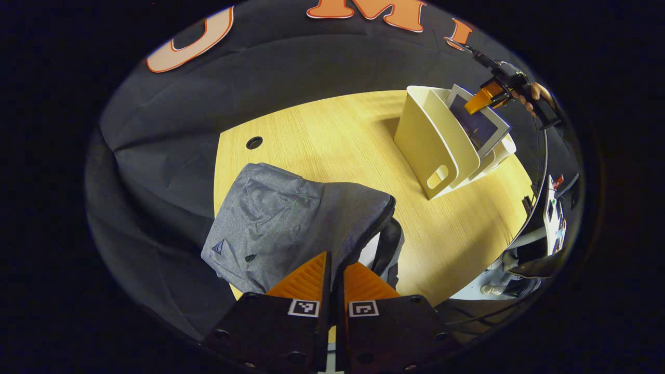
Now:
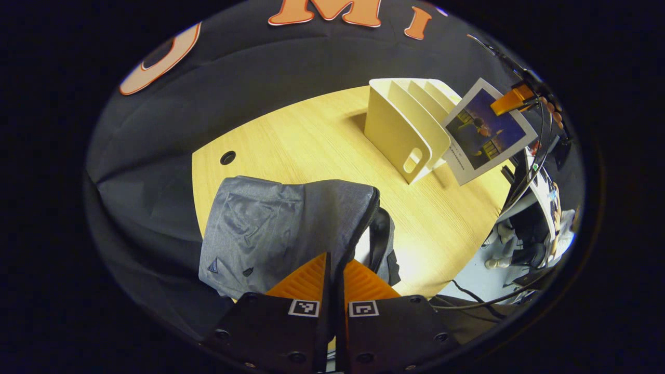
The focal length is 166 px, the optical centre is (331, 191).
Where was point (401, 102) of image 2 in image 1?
[437, 113]
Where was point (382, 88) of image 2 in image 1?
[419, 96]
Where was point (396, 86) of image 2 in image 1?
[434, 96]
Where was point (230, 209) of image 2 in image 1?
[248, 194]
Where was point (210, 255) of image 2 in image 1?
[218, 235]
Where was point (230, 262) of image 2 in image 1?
[236, 246]
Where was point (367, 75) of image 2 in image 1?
[406, 78]
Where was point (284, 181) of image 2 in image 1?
[305, 175]
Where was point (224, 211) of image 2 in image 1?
[241, 195]
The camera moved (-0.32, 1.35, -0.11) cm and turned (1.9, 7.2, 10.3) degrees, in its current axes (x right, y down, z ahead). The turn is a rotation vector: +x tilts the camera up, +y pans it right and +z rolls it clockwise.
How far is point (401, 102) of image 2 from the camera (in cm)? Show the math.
In image 1: (437, 113)
Lens distortion: too large to triangulate
Estimated depth: about 34.6 cm
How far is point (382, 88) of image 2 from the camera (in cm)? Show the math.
In image 1: (419, 96)
Lens distortion: too large to triangulate
Estimated depth: about 33.6 cm
